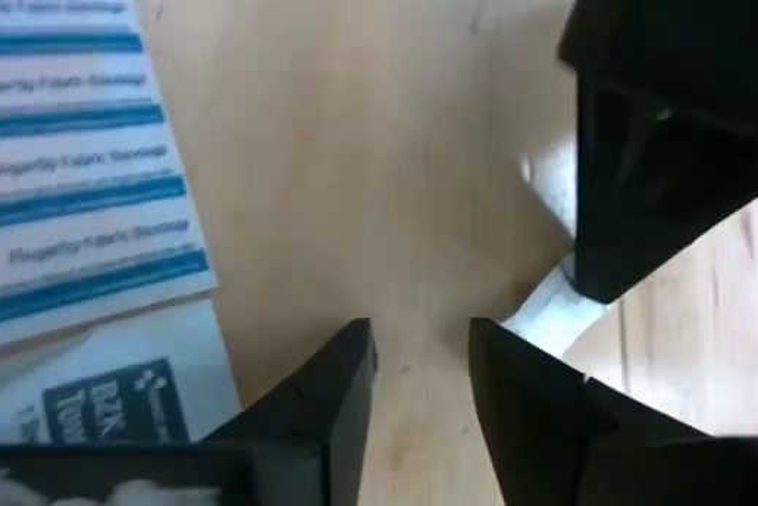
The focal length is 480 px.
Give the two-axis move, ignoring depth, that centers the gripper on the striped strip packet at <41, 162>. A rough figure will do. Left by 71 millimeters, up by 43 millimeters.
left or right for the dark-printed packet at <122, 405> Left.
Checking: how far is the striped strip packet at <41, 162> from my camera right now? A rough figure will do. 84 millimeters.
